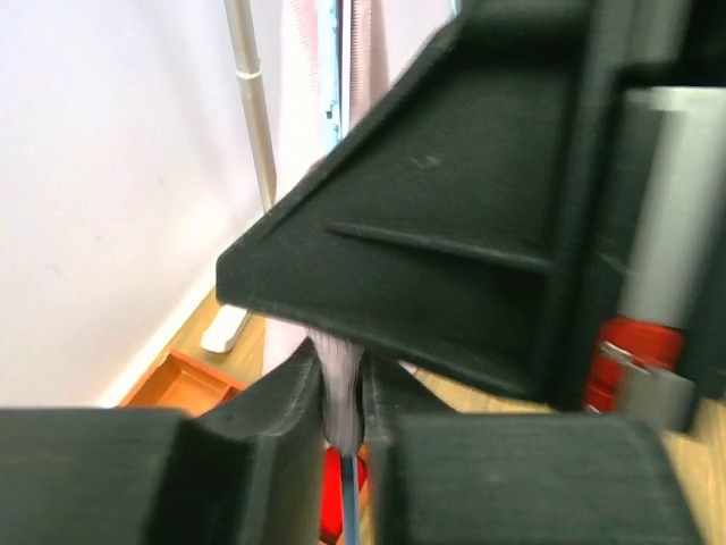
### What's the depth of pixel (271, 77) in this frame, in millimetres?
588 mm

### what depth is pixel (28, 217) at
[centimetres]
35.2 cm

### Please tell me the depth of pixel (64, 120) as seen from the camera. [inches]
13.9 in

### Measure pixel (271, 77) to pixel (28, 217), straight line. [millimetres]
352 mm

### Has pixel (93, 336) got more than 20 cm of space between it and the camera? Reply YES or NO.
YES

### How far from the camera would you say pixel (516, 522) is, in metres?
0.029 m

